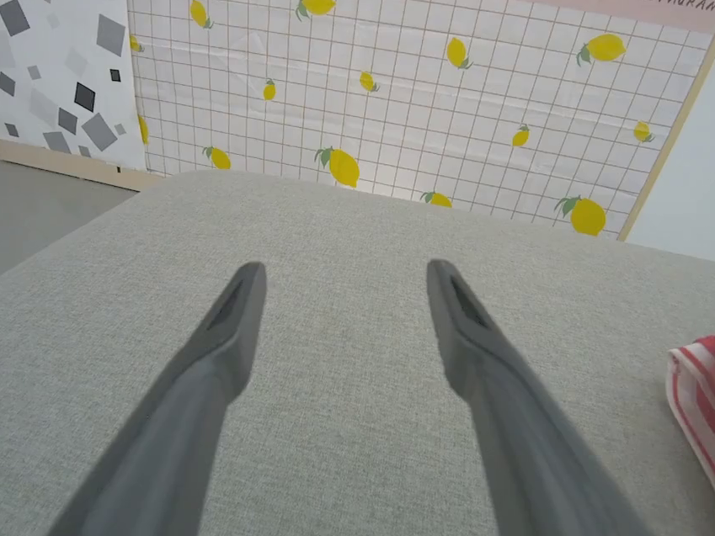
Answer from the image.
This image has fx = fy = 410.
(1) Of the two, point (601,426) and point (393,306), which is closest to the camera?
Options: point (601,426) | point (393,306)
Solution: point (601,426)
(2) Of the two, point (672,400) and point (380,111), which is closest to the camera?
Options: point (672,400) | point (380,111)
Solution: point (672,400)
(3) Of the two, point (449,177) and point (13,434), which is closest to the camera?
Options: point (13,434) | point (449,177)
Solution: point (13,434)
(4) In this picture, how far from the camera is point (179,215)?
Options: 415 millimeters | 230 millimeters
Solution: 415 millimeters
(5) what's the real distance point (380,111) to point (393,306)
Options: 1102 millimeters | 735 millimeters | 1651 millimeters | 2474 millimeters
Solution: 735 millimeters
(6) How far is point (601,426) to point (672,400)?
Options: 54 millimeters | 114 millimeters
Solution: 54 millimeters
